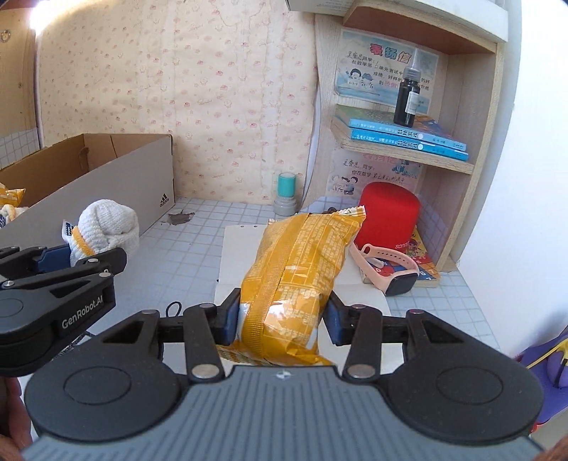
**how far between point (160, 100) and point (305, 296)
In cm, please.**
38.1 cm.

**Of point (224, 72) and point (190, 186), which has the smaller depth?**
Point (224, 72).

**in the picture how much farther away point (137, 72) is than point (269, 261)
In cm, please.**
18.2 cm.

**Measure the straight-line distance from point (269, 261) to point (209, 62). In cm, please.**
32.7 cm.

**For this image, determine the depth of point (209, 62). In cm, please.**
31.1 cm.

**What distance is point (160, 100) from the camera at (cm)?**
34.1 cm.

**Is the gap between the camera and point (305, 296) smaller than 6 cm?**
No.

